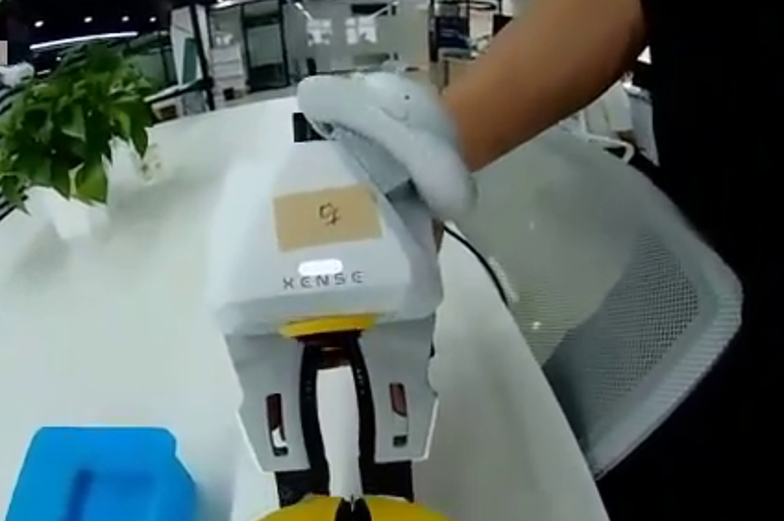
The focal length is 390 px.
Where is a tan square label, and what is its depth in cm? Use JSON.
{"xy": [335, 213], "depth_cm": 9.3}
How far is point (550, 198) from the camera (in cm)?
35.8
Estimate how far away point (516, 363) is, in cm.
30.1
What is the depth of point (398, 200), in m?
0.105
